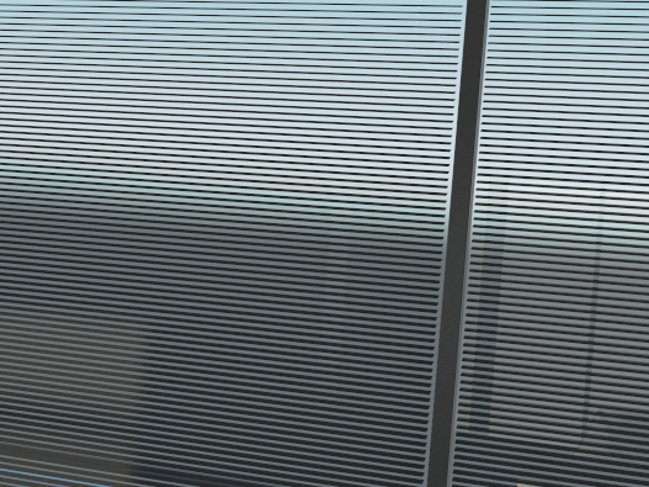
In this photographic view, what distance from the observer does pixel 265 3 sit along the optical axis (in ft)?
9.55

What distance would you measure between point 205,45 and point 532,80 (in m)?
0.91

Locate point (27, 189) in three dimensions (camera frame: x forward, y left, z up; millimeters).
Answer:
(3145, 853, 156)

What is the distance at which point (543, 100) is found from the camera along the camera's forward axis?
269cm

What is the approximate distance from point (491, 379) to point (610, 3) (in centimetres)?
96

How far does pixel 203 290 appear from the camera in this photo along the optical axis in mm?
2967

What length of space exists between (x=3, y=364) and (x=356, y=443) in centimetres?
106

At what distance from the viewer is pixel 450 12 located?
276 cm

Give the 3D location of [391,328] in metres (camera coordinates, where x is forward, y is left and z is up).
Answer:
(2.78, -0.17, -0.22)

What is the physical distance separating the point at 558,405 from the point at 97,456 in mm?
1271

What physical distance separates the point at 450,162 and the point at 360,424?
0.71 m

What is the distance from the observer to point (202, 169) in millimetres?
2961

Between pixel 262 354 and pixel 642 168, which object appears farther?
pixel 262 354

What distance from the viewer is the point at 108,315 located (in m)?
3.05

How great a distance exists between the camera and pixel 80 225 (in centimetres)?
309

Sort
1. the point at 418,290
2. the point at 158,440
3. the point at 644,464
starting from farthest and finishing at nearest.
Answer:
the point at 158,440 > the point at 418,290 > the point at 644,464

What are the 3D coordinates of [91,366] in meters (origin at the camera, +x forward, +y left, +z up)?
(3.06, 0.65, -0.34)

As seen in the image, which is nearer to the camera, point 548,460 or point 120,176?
point 548,460

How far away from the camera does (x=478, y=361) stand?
271 cm

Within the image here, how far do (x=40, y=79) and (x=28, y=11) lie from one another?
0.20m

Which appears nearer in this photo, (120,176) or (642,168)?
(642,168)

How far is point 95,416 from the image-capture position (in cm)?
305

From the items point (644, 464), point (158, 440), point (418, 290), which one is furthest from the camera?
point (158, 440)
